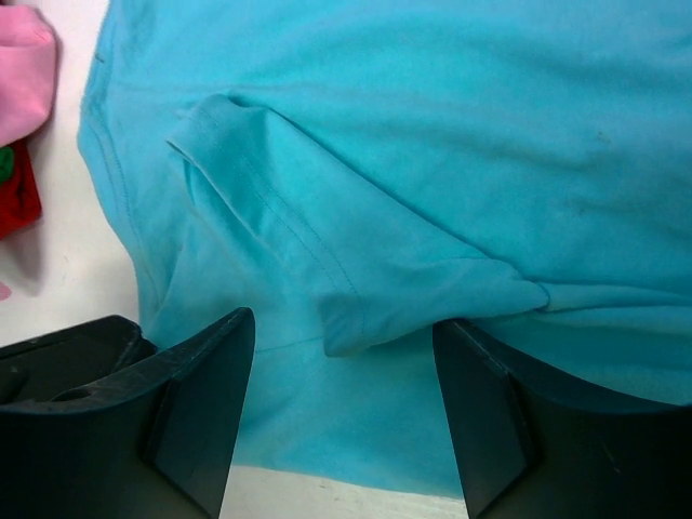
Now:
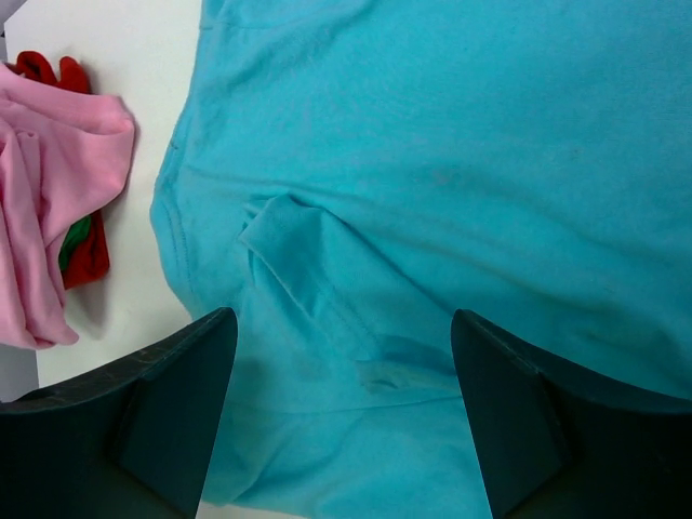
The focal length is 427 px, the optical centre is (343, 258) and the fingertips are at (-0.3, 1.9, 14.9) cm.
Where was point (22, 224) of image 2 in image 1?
out of view
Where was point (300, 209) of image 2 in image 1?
[239, 110]
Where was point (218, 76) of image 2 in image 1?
out of view
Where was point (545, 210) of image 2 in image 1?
[527, 53]
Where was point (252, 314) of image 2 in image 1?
[196, 245]
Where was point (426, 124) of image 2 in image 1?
out of view
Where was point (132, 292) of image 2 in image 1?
[68, 236]
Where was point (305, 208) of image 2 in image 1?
[246, 108]
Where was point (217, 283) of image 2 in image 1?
[159, 215]
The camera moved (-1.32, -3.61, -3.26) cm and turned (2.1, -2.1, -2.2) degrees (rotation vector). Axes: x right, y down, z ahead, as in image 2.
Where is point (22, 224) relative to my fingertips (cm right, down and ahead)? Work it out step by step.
Match in image 1: out of view, so can't triangulate
Estimated depth ≈ 29.1 cm
Right of the camera ≈ -22.3 cm
Down from the camera ≈ -2.3 cm
Offset = (right, down, depth) - fingertips = (-22.3, -2.3, 29.1) - (-0.3, 1.9, 14.9) = (-22.0, -4.2, 14.2) cm
Would the fingertips close on that exact spot? no
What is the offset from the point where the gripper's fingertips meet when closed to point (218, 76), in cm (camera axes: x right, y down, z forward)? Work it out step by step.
Match in image 1: out of view, so can't triangulate
Estimated depth ≈ 24.5 cm
Right of the camera = (x - centre x) * depth / focal length = (218 - 343) * 24.5 / 427 = -7.2 cm
Down from the camera = (y - centre y) * depth / focal length = (76 - 258) * 24.5 / 427 = -10.4 cm
Offset = (right, down, depth) - fingertips = (-7.2, -10.4, 24.5) - (-0.3, 1.9, 14.9) = (-6.9, -12.3, 9.6) cm
Would the fingertips close on that exact spot? no
